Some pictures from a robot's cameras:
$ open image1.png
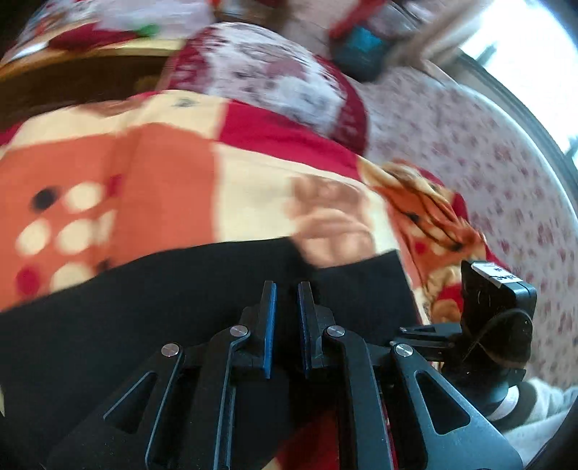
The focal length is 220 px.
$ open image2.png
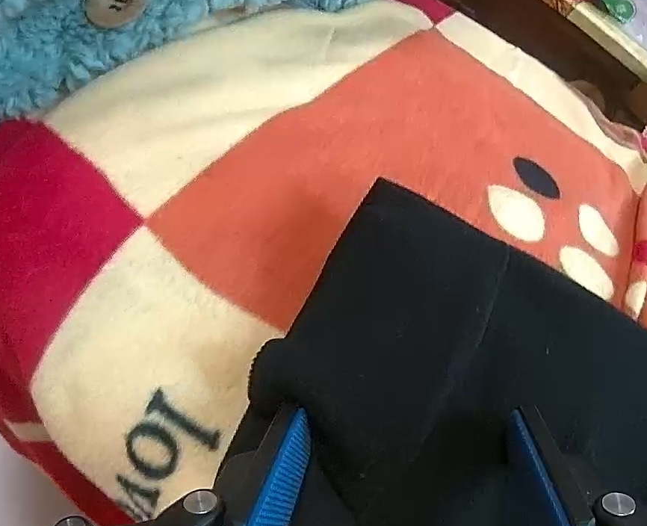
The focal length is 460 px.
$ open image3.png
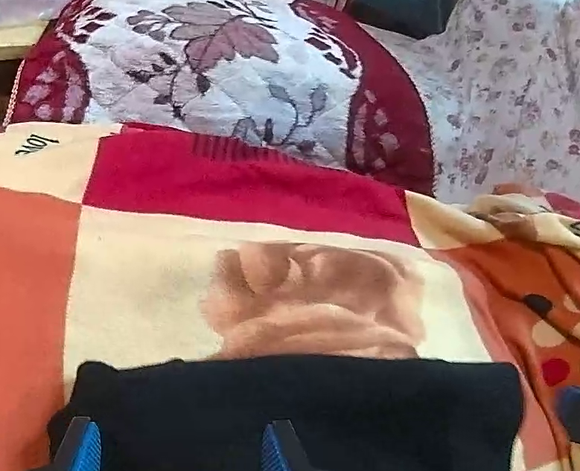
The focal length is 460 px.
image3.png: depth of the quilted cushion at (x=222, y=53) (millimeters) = 490
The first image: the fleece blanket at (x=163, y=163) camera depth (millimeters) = 176
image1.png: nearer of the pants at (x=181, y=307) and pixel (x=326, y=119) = pants at (x=181, y=307)
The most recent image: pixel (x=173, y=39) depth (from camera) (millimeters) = 480
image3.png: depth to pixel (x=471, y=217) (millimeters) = 476
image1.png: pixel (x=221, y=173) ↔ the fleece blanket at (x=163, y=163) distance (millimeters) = 60
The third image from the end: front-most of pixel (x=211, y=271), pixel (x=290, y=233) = pixel (x=211, y=271)
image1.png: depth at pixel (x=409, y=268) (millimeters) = 366
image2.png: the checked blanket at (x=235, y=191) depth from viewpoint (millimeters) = 168
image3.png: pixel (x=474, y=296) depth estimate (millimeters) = 401
